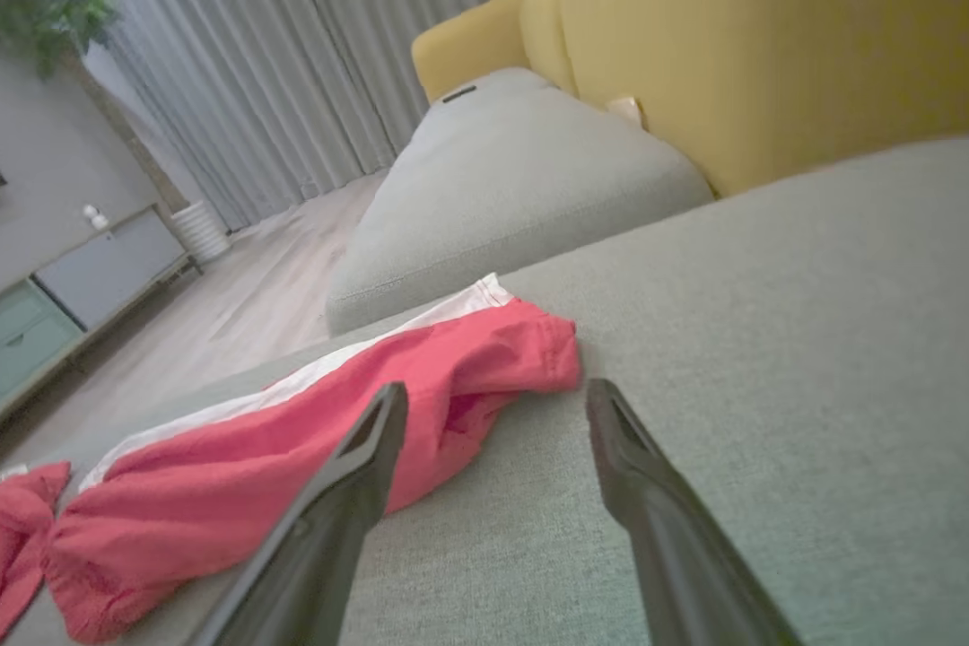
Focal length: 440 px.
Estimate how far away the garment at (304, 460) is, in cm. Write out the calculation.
Actual size ≈ 28.7 cm
Edges: (47, 578), (575, 338)
Size in the image = √((575 − 47)² + (578 − 338)²) = 580 px
Depth = focal length × actual size / size in the image = 440 × 28.7 / 580 = 21.8 cm
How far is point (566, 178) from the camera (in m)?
0.584
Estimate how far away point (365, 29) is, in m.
3.025
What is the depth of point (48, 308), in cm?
186.5
